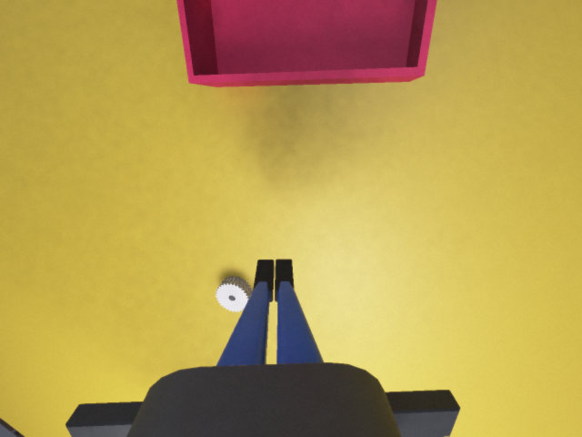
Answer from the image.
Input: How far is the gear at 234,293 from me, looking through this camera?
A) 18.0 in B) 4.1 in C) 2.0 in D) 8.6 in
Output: D
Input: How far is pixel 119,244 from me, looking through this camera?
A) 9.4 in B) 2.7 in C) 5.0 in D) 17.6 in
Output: A
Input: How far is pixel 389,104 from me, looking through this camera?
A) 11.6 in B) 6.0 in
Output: B
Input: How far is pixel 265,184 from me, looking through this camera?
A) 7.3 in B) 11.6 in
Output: A
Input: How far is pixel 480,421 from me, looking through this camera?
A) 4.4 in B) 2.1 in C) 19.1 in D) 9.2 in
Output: D
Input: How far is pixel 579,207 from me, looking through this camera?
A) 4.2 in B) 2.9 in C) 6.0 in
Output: C
